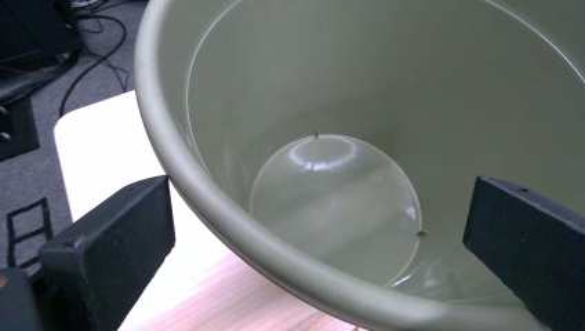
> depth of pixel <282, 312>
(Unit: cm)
about 24.5 cm
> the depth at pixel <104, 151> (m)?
about 0.323 m
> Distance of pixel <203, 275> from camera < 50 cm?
yes
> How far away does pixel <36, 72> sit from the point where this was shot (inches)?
about 51.0 in
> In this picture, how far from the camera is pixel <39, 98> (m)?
about 1.283 m
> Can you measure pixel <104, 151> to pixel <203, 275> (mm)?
about 181 mm
